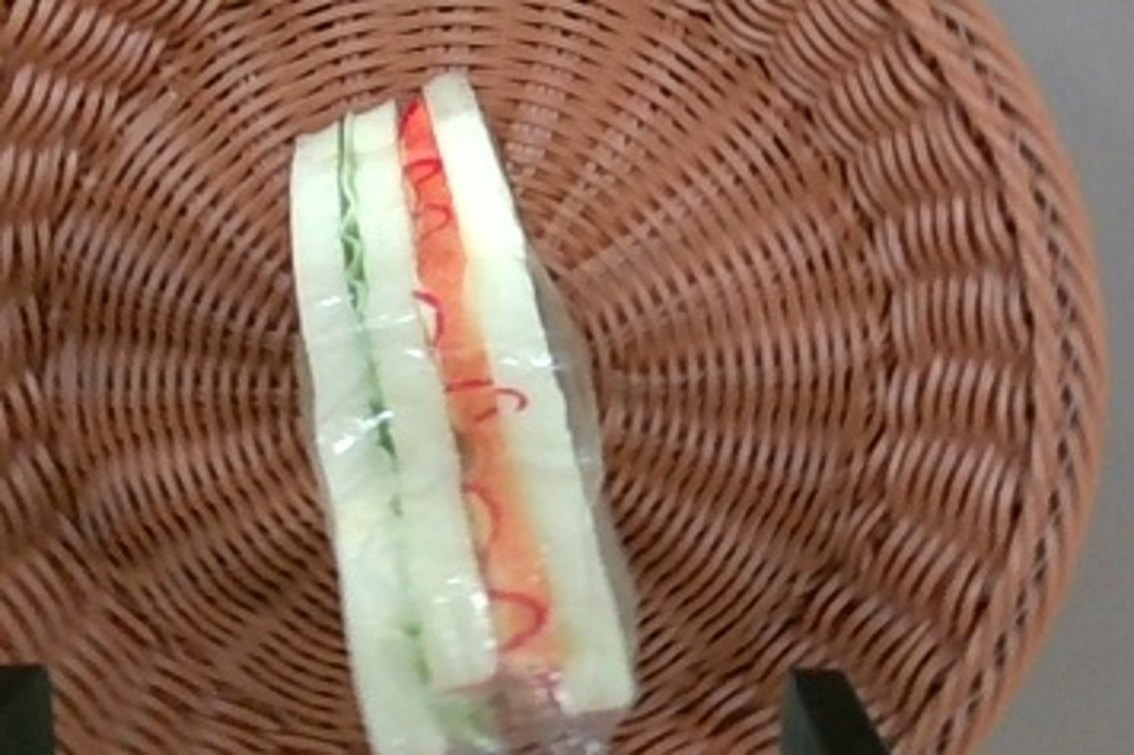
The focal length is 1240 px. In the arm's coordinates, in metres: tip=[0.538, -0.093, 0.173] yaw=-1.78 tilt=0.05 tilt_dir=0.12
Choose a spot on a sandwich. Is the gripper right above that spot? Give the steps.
Sandwich: at (453, 463)
Going straight down, the gripper lands at: (455, 542)
Gap right in the picture ~ 0.000 m
Gap up in the picture ~ 0.011 m
Picture right, in the arm's axes = (cos(yaw), sin(yaw)) = (cos(-1.78), sin(-1.78)) = (-0.208, -0.978)
Picture up, in the arm's axes = (-sin(yaw), cos(yaw)) = (0.978, -0.208)
Move = gap right * picture right + gap up * picture up = 0.000 * (-0.208, -0.978) + 0.011 * (0.978, -0.208) = (0.011, -0.002) m
Goal = tip + move = (0.538, -0.093) + (0.011, -0.002) = (0.549, -0.095) m
Length of the move = sqrt(0.011**2 + (-0.002)**2) = 0.011 m
Lined up (within 0.02 m)? 0.011 < 0.02, so yes
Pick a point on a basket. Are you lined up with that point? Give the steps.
Basket: at (129, 148)
Going straight down, the gripper lands at: (455, 542)
Gap right in the picture ~ -0.088 m
Gap up in the picture ~ 0.071 m
Picture right, in the arm's axes = (cos(yaw), sin(yaw)) = (cos(-1.78), sin(-1.78)) = (-0.208, -0.978)
Picture up, in the arm's axes = (-sin(yaw), cos(yaw)) = (0.978, -0.208)
Move = gap right * picture right + gap up * picture up = -0.088 * (-0.208, -0.978) + 0.071 * (0.978, -0.208) = (0.088, 0.071) m
Goal = tip + move = (0.538, -0.093) + (0.088, 0.071) = (0.626, -0.022) m
Length of the move = sqrt(0.088**2 + 0.071**2) = 0.113 m
Lined up (within 0.02 m)? 0.113 >= 0.02, so no
